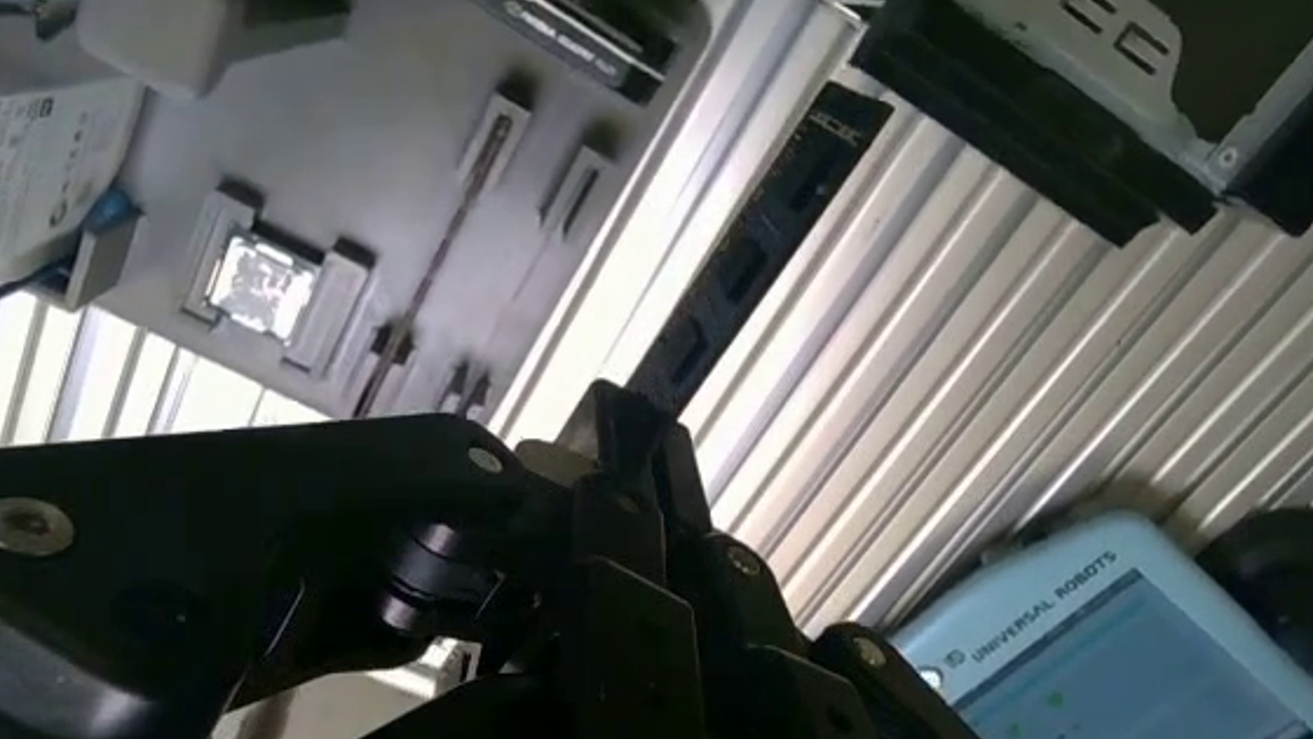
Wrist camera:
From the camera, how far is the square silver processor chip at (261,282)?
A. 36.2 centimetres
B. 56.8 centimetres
A.
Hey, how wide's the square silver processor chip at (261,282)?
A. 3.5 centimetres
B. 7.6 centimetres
A.
